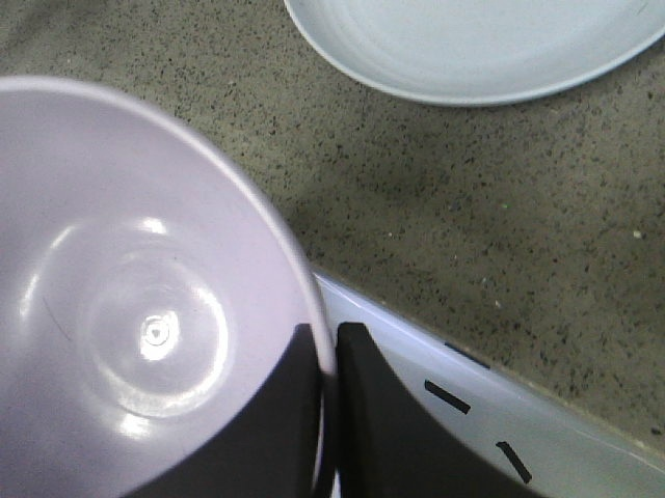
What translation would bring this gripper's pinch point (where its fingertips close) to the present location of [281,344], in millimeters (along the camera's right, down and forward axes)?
(-14, 0, 15)

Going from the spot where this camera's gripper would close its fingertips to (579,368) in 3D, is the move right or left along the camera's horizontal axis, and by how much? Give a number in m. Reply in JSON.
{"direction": "right", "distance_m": 0.104}

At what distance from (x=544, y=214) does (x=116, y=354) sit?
18.9 centimetres

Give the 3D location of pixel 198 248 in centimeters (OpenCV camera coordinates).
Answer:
(-3.8, 0.5, 14.6)

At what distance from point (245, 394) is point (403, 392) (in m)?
0.07

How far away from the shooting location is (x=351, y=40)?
27.5cm

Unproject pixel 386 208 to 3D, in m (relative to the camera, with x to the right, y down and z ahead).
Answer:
(0.027, -0.012, 0.260)

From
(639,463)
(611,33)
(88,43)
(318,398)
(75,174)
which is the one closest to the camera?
(318,398)

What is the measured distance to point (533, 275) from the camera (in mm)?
233

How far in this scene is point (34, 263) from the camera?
6.17 inches

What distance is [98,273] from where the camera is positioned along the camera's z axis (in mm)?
157

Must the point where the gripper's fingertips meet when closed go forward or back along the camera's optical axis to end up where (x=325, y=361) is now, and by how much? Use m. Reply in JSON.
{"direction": "back", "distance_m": 0.023}

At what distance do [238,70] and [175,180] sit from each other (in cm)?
19.7

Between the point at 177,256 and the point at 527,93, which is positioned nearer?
the point at 177,256

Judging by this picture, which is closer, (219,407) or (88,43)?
(219,407)

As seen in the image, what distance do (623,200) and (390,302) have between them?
0.376 feet

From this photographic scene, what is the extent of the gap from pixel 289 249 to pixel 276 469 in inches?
1.71

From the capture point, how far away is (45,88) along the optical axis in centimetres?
10.7

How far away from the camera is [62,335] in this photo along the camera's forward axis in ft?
0.52

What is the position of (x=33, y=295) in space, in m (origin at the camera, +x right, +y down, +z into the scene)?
(-0.092, 0.020, 0.159)

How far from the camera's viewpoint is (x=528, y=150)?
0.818 feet

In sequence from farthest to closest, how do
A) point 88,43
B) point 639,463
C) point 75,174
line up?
1. point 88,43
2. point 639,463
3. point 75,174

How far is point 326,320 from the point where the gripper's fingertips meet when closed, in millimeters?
25

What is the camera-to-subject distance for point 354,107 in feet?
0.92

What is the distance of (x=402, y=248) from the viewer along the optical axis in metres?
0.25

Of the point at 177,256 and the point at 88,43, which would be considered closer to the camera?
the point at 177,256
